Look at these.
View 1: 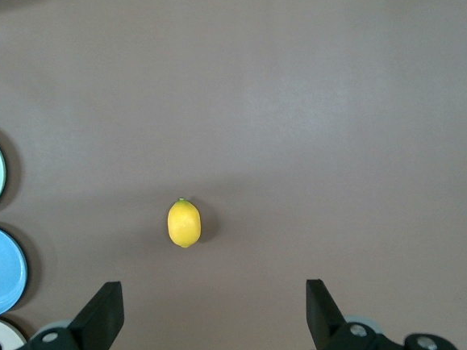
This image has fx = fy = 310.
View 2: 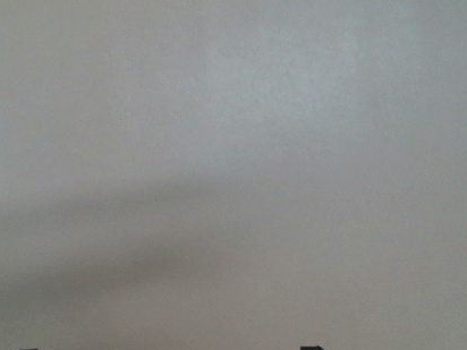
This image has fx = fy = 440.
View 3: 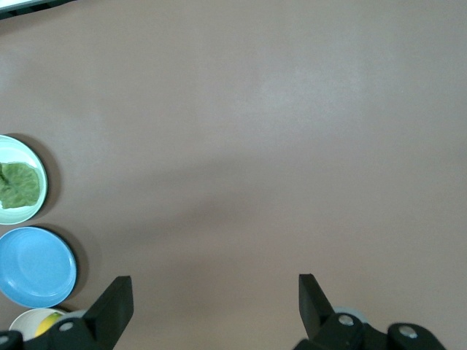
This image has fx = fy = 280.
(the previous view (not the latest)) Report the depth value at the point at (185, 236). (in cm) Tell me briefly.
60.3 cm from the camera.
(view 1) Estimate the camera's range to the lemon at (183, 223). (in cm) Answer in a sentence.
It's 56.8 cm away.
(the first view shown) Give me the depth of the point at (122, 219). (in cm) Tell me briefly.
Maybe 63.2 cm.
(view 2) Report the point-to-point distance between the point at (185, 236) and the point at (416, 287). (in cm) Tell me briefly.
Close to 33.1 cm.
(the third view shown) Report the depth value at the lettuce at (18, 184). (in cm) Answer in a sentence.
Its depth is about 60.9 cm.
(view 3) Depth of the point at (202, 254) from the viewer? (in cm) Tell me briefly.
Maybe 63.1 cm.
